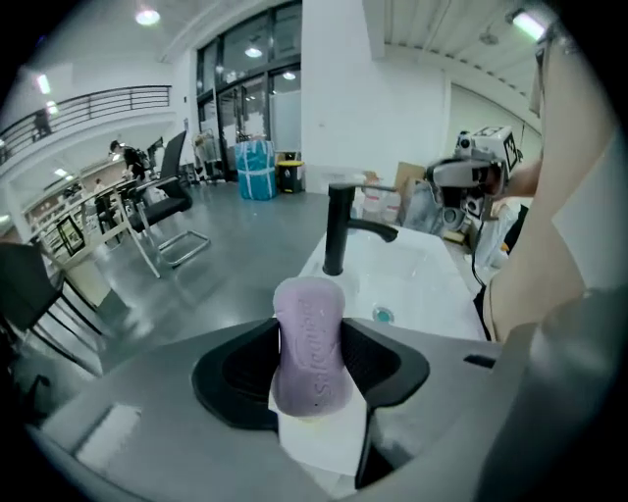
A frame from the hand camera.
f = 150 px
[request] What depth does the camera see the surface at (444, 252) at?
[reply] 0.38 metres
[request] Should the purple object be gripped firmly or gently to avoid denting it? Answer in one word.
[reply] Gently
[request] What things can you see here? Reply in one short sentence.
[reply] I can see a purple bar of soap, a black faucet, a white sink, black chairs, a table and a big blue bag.
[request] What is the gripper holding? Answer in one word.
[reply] Soap
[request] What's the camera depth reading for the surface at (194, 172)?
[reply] 3.47 metres
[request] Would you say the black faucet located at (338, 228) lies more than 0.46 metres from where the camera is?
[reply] no
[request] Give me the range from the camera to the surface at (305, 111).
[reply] 2.03 metres
